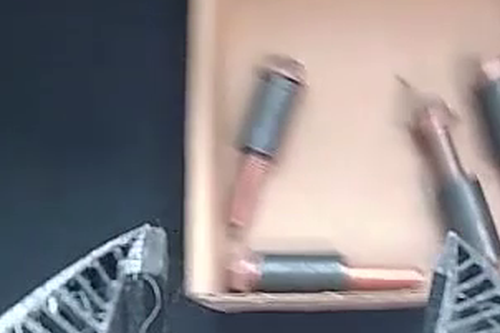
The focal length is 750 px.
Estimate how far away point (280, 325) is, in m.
0.310
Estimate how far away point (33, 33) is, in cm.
36.5
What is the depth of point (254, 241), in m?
0.308
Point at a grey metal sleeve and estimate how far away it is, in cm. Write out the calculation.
Position in the image: (285, 272)
Edges: (258, 273), (344, 271)
Span in pixels = √((344 − 258)² + (273 − 271)²) = 86 px
Physical span ≈ 3.3 cm
Distance = focal length × physical span / span in pixels = 750 × 3.3 / 86 = 28.8 cm
